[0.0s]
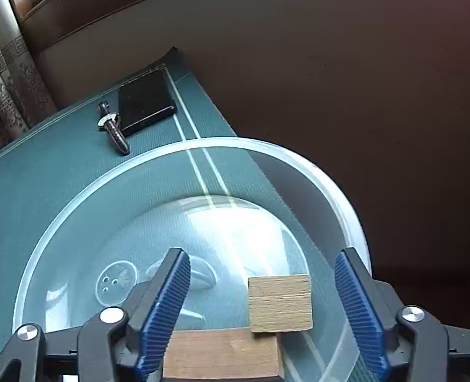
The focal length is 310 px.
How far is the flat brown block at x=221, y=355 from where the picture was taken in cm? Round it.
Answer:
Somewhere near 13 cm.
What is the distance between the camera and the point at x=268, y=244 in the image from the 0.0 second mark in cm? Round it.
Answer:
It's about 19 cm away.
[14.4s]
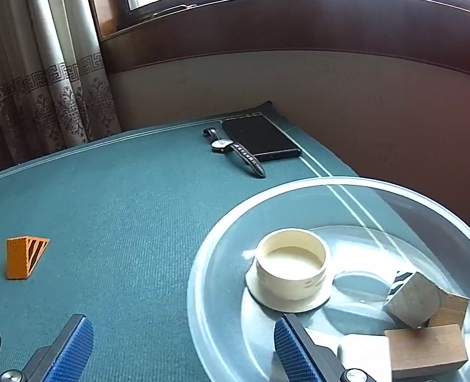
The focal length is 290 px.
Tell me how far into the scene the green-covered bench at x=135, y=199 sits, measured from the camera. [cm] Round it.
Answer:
Estimated at 32 cm.
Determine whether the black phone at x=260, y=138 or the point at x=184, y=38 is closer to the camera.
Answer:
The black phone at x=260, y=138 is closest.
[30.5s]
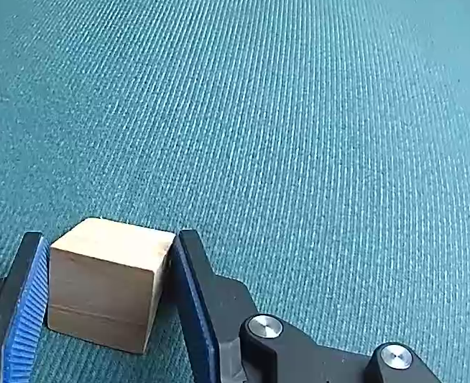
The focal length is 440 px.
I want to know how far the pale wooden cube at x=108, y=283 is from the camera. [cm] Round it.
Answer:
Close to 11 cm.
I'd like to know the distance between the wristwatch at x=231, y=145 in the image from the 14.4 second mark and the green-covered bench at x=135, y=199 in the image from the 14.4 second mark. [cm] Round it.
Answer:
Best guess: 14 cm.
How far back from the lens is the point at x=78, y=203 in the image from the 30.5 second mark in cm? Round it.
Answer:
14 cm.
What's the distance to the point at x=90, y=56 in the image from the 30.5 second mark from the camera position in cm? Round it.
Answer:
Maybe 18 cm.
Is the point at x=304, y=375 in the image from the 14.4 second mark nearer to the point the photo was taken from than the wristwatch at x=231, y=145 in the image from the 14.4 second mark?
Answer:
Yes.
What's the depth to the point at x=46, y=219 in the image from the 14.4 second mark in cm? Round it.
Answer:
Looks like 30 cm.
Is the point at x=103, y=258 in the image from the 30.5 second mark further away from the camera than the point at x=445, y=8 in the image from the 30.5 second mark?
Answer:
No.
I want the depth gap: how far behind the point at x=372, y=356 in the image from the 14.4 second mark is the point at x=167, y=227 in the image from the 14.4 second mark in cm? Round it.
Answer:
The point at x=167, y=227 in the image from the 14.4 second mark is farther by 15 cm.
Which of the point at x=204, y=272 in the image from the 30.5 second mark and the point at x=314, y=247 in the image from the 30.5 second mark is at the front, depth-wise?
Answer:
Closer: the point at x=204, y=272 in the image from the 30.5 second mark
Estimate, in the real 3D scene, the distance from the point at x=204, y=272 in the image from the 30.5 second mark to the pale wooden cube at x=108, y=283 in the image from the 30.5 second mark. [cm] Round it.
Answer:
About 3 cm, straight-line.
